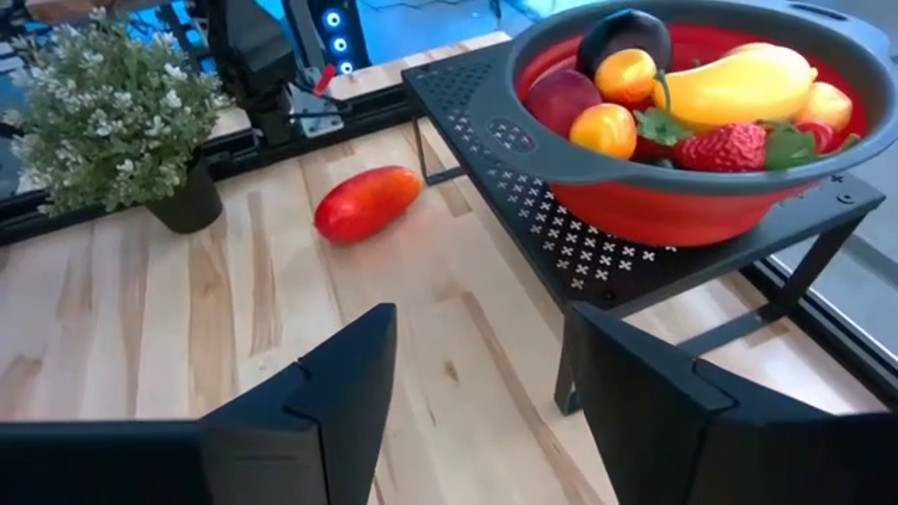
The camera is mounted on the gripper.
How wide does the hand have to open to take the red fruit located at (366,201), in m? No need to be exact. 0.06 m
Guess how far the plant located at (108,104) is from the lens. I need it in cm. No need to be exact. 38 cm
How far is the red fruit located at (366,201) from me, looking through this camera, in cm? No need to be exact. 46 cm
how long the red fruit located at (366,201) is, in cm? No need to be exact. 12 cm
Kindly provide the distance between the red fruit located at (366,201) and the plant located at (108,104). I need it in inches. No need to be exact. 9 in
